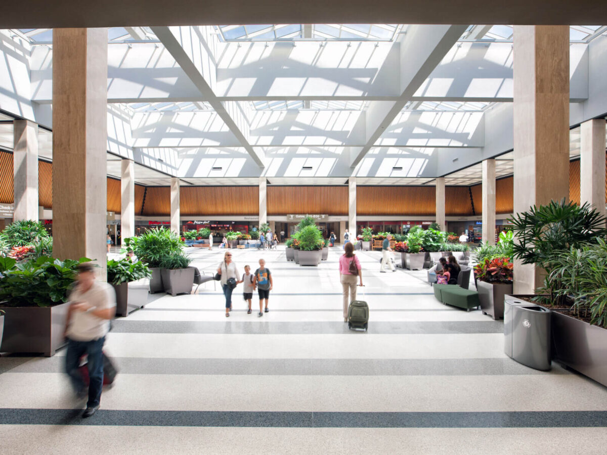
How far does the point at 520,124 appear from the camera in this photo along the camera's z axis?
6332 mm

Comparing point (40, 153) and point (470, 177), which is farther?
point (470, 177)

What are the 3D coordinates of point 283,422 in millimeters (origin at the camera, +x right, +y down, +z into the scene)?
(-182, 1785, 2779)

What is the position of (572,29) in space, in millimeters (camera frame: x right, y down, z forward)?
(9279, -6835, 10508)

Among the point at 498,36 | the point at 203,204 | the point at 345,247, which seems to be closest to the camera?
the point at 345,247

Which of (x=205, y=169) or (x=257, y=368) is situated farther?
(x=205, y=169)

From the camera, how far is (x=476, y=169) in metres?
23.5

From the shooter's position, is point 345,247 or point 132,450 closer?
point 132,450

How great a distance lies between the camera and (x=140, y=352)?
4.36 meters

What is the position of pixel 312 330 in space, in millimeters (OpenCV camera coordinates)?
(162, 1789, 5266)

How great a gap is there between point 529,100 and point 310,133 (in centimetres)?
1312

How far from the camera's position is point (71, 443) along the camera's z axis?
2525 millimetres

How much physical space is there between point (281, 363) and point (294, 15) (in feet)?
13.8

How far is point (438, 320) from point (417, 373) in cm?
254

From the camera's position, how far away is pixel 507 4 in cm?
318

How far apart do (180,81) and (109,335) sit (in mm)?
9025

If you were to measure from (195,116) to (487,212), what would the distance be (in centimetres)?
1901

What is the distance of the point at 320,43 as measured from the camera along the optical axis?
10.5 metres

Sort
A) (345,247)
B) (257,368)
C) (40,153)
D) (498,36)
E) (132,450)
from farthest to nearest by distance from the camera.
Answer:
(40,153) → (498,36) → (345,247) → (257,368) → (132,450)

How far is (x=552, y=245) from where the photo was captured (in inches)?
185

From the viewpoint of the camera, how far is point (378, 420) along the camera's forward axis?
110 inches

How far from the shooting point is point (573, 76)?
38.0 ft

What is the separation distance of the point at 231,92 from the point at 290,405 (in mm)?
10223
